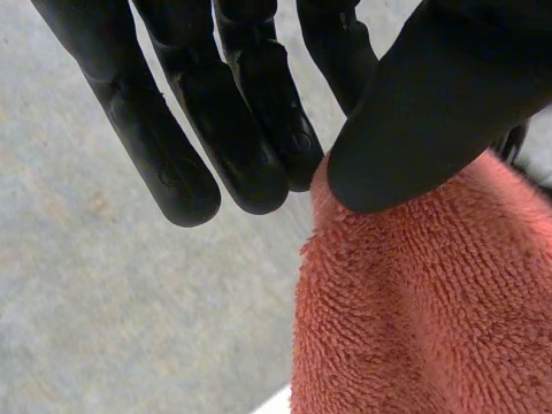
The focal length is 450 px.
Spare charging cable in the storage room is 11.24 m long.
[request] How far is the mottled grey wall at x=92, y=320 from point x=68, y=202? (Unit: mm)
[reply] 178 mm
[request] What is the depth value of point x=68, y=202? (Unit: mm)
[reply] 689 mm
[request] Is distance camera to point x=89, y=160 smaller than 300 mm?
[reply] No
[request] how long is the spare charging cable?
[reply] The spare charging cable is 11.24 m long.
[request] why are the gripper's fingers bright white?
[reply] They aren't white, the fingers are black.
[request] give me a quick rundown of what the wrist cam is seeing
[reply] A black robot hand reaches in from the top, with its thumb against a fuzzy coral-red towel. The towel fills the lower right, and behind it is a blurry, mottled grey surface. A bit of something white shows at the bottom edge.
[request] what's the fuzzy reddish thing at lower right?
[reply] It's a towel with a looped, plush texture.
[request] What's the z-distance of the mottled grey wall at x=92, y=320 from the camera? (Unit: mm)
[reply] 689 mm
